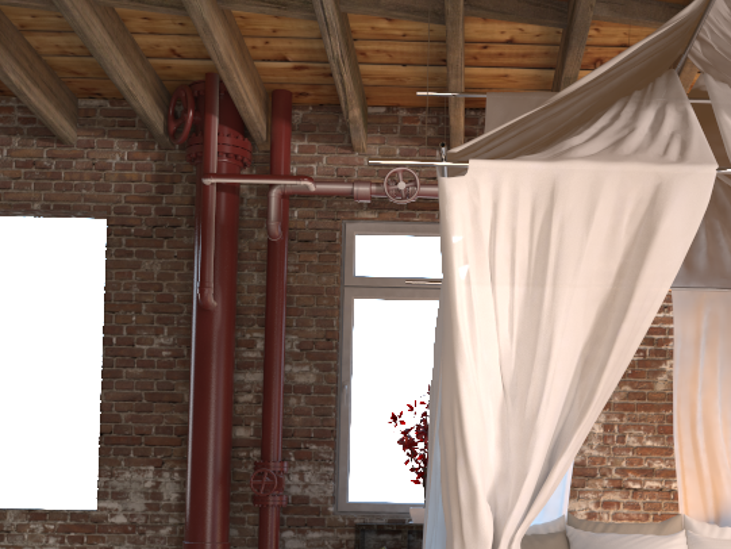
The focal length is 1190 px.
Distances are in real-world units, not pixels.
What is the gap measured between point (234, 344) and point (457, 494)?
3650 mm

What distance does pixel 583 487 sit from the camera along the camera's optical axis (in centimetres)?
701

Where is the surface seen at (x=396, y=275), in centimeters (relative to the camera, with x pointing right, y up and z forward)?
(19, -1, 742)

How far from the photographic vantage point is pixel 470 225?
3.76 meters

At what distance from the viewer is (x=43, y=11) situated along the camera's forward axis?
256 inches

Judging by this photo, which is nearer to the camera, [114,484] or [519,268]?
[519,268]

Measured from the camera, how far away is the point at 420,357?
7.32 meters

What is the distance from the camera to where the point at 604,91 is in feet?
13.6

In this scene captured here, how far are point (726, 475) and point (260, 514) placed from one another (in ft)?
8.95

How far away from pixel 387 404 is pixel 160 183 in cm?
192

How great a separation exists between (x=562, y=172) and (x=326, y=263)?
12.3 ft

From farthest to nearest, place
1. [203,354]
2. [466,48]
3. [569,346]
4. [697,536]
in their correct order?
[203,354]
[466,48]
[697,536]
[569,346]

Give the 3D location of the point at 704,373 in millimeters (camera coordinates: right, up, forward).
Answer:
(1686, -483, 5807)

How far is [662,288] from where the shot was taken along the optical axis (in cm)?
372

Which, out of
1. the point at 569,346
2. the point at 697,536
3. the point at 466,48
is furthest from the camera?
the point at 466,48

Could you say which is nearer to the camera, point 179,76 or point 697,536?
point 697,536

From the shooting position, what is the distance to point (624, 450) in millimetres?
7025

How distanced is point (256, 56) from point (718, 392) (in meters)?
3.13

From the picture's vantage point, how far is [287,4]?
6.06 m

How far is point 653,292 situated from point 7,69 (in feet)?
13.5

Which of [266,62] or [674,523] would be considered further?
[266,62]

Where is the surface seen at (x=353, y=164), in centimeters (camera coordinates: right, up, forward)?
(-7, 66, 747)

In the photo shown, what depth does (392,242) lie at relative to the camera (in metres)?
7.46
